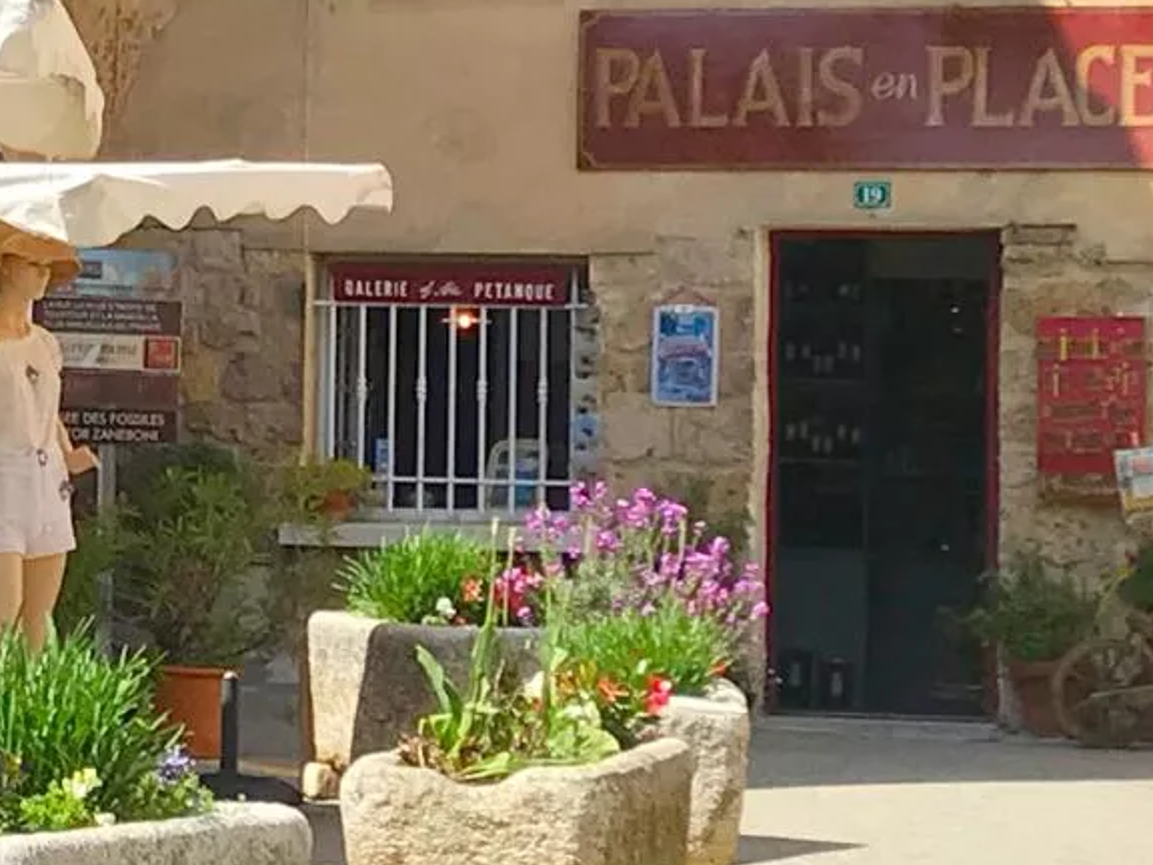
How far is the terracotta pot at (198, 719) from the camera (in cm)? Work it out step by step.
Endpoints: (195, 665), (196, 760)
Physical size ≈ 31.8 cm
Size in pixels = √((196 - 195)² + (760 - 665)²) = 95 px
Focal length ≈ 3660 px
Distance = focal length × physical size / size in pixels = 3660 × 31.8 / 95 = 1225.1 cm
